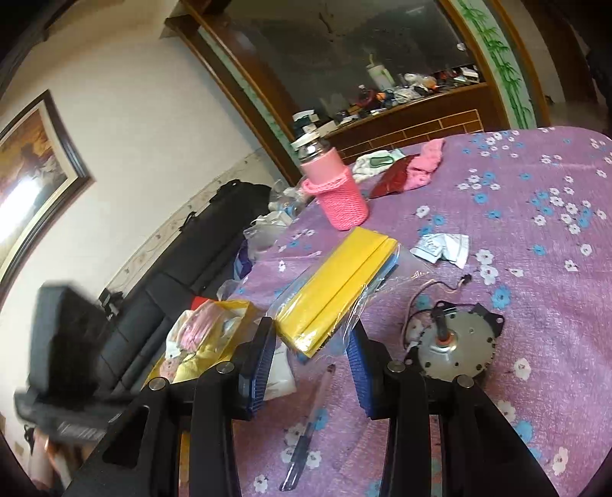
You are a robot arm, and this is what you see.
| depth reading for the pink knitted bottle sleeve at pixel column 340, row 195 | 16.9 inches |
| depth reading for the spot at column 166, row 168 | 53.5 inches |
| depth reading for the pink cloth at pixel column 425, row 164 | 18.4 inches |
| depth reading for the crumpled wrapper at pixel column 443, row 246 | 10.8 inches |
